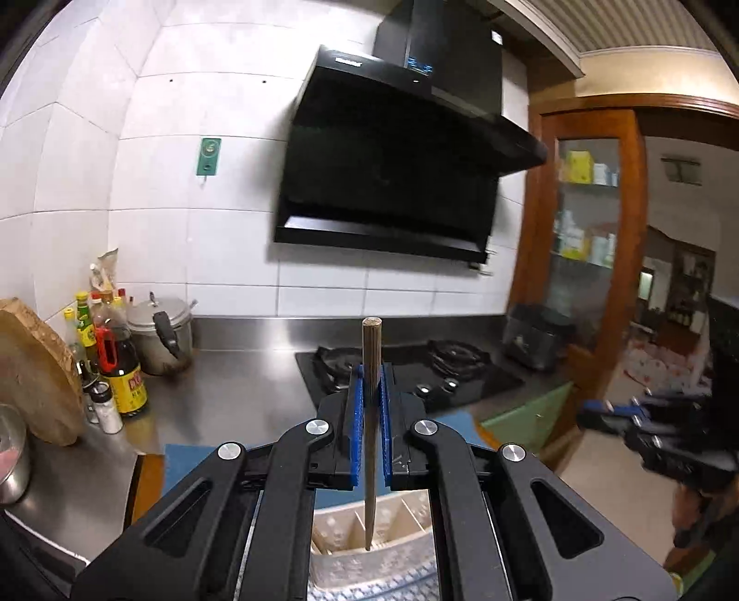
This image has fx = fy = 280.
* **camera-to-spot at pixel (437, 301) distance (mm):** 1231
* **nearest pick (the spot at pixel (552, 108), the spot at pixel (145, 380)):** spot at pixel (145, 380)
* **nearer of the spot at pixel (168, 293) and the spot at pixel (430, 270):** spot at pixel (168, 293)
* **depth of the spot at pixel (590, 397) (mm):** 971
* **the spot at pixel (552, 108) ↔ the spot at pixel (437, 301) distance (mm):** 1236
